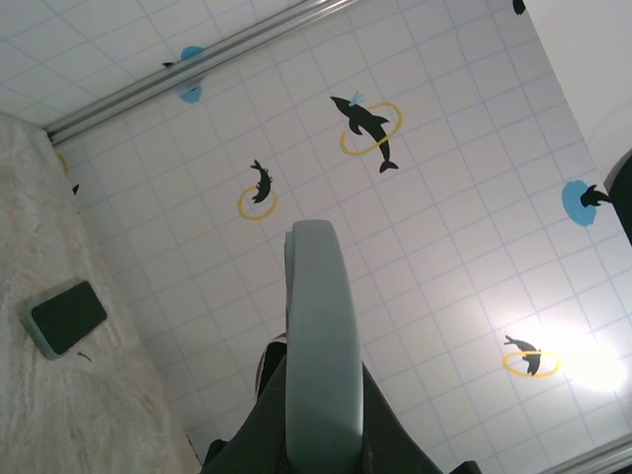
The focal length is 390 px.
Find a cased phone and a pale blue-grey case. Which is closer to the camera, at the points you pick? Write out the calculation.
Cased phone: at (67, 318), depth: about 53.1 cm
Pale blue-grey case: at (320, 326), depth: about 7.4 cm
Compare the depths: 7.4 < 53.1
Answer: pale blue-grey case
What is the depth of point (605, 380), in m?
0.779
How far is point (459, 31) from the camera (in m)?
0.759
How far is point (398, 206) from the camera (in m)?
0.771
